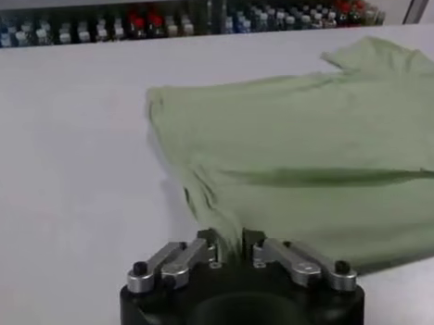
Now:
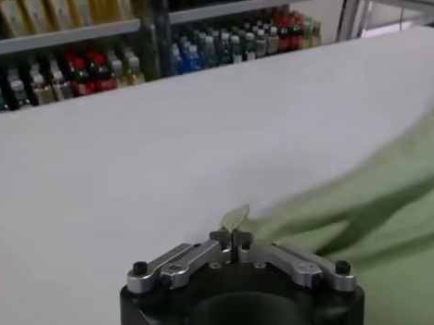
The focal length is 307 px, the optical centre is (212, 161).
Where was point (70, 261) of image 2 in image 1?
[89, 146]
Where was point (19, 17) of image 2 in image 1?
out of view
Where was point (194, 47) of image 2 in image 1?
[248, 22]
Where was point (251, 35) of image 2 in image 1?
[308, 18]
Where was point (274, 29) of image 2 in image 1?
[332, 14]
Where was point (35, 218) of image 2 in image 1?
[72, 116]
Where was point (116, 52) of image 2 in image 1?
[174, 18]
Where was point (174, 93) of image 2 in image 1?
[205, 48]
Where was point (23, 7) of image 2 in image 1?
out of view
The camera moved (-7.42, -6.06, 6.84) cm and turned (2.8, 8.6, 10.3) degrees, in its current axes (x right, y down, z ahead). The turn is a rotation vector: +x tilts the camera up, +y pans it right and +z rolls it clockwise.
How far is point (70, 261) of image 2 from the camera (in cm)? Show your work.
In image 1: (89, 146)
Lens distortion: small
Corrected for the turn = (89, 146) rotated by (-2.8, -8.6, -10.3) degrees = (32, 189)
Shift in y = 189 - 261 = -72 px
Pixels from centre = 189 - 161 = 28 px
Depth = (focal length × move down - pixels from centre × move ahead) / shift = (307 × (-6.06) - 28 × 6.84) / (-72) = (-1860.42 - 191.52) / (-72) = -2051.94 / (-72) = 28.5 cm
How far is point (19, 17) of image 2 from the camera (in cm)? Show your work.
In image 1: out of view, so can't triangulate
Estimated depth ≈ 96.8 cm
